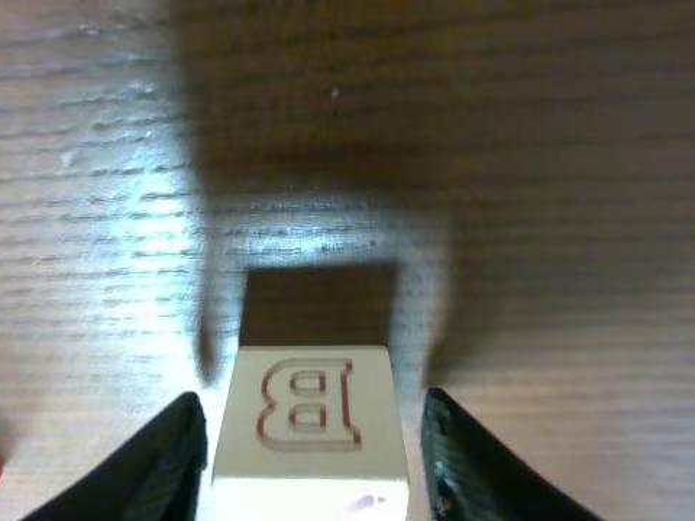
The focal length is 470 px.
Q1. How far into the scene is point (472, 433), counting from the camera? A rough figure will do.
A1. approx. 0.08 meters

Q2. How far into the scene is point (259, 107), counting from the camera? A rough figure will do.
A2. approx. 0.07 meters

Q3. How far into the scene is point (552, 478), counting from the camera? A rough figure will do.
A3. approx. 0.12 meters

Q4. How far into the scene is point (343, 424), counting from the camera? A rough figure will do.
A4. approx. 0.08 meters

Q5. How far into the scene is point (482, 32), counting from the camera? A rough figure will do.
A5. approx. 0.07 meters

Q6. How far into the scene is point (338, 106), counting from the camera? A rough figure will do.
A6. approx. 0.07 meters

